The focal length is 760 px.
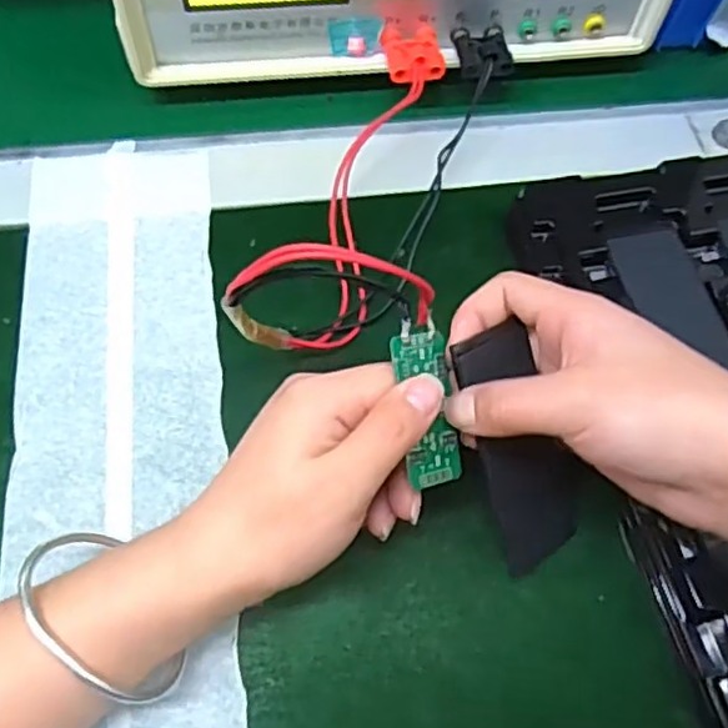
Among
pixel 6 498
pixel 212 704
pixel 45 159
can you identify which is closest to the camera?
pixel 212 704

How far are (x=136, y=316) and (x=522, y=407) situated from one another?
0.194 metres

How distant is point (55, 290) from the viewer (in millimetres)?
361

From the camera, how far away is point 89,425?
0.331m

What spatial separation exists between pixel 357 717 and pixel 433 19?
1.111 ft

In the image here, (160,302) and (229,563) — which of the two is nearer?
(229,563)

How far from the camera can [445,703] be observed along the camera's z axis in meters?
0.287

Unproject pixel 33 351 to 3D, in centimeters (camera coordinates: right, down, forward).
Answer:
(-15.1, -0.6, 34.6)

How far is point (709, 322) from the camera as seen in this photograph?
347 millimetres

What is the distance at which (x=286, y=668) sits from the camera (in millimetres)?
289

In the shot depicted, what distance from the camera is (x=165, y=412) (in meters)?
0.333

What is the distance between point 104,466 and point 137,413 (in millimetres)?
26

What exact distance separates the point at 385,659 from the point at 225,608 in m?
0.071

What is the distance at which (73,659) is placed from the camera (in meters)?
0.241

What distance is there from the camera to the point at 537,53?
0.423 metres

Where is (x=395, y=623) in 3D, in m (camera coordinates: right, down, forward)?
(0.012, 0.102, 0.299)

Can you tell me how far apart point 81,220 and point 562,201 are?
0.238 meters

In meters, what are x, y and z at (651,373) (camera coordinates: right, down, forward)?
(0.091, 0.003, 0.241)

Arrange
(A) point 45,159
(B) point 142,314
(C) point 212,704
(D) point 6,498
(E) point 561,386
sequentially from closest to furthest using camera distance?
(E) point 561,386 → (C) point 212,704 → (D) point 6,498 → (B) point 142,314 → (A) point 45,159

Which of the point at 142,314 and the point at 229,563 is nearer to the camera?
the point at 229,563

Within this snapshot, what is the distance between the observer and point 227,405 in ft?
1.107

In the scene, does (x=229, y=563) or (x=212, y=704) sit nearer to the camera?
(x=229, y=563)
